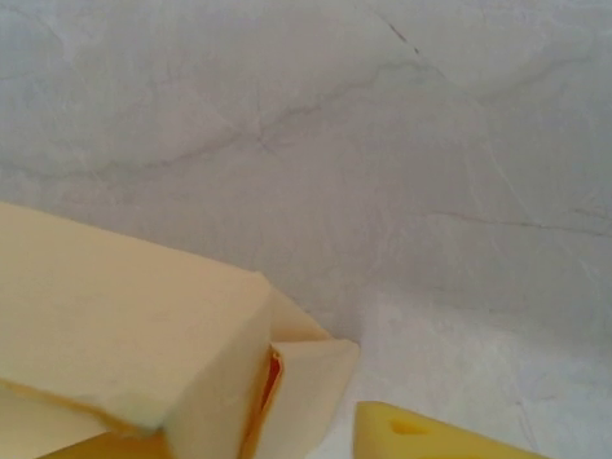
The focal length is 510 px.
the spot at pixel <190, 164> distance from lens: 8 inches
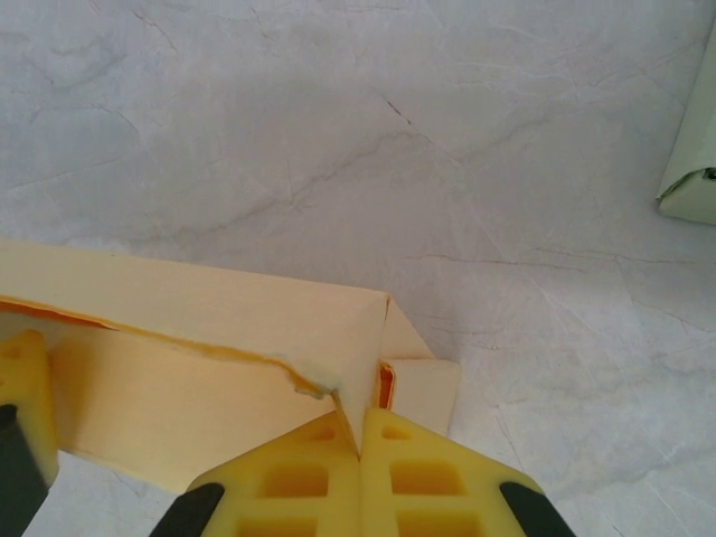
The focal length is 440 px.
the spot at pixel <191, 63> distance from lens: 10 inches
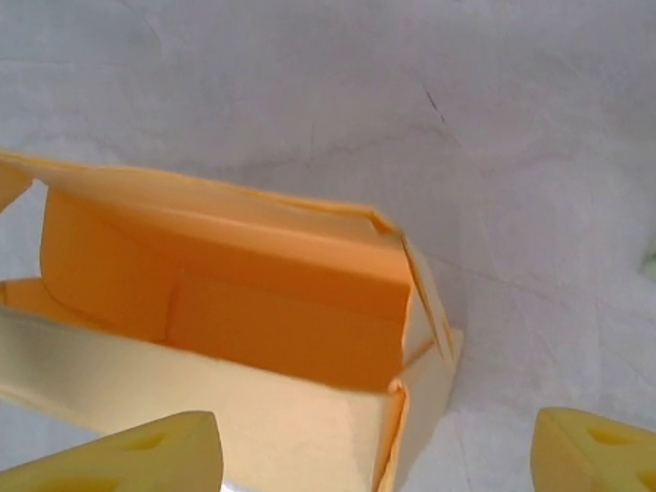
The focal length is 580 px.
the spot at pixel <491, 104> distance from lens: 10 inches
